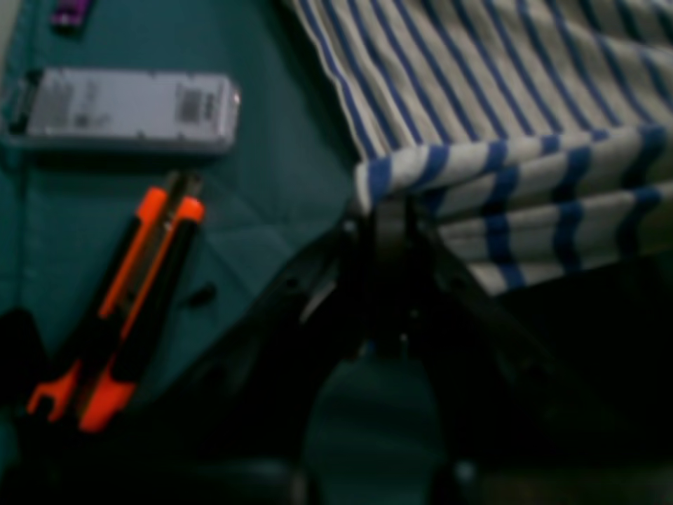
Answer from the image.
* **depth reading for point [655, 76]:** 19.6 cm
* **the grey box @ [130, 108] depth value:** 23.8 cm
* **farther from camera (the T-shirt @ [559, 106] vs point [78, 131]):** Point [78, 131]
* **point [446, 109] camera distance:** 21.0 cm
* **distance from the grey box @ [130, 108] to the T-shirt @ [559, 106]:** 24.7 cm
